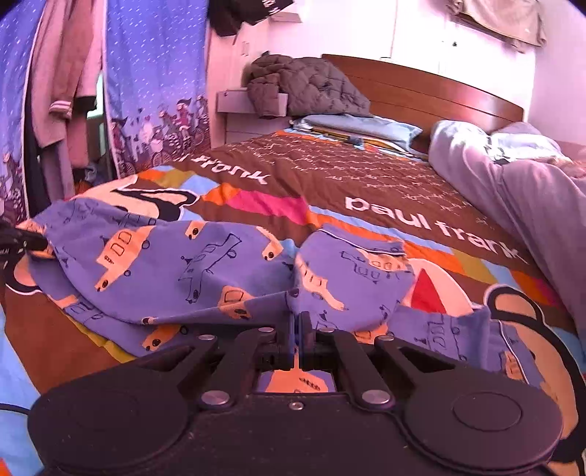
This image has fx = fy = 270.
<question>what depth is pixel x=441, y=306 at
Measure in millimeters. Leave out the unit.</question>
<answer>288</answer>
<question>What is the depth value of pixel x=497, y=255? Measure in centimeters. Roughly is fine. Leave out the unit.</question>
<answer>43</answer>
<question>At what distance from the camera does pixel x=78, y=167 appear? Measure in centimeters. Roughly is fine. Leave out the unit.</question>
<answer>78</answer>
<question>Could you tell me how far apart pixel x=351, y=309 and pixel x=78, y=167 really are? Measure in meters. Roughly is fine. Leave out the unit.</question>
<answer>1.13</answer>
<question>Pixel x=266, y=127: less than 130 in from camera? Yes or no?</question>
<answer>yes</answer>
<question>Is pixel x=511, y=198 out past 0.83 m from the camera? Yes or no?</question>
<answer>no</answer>
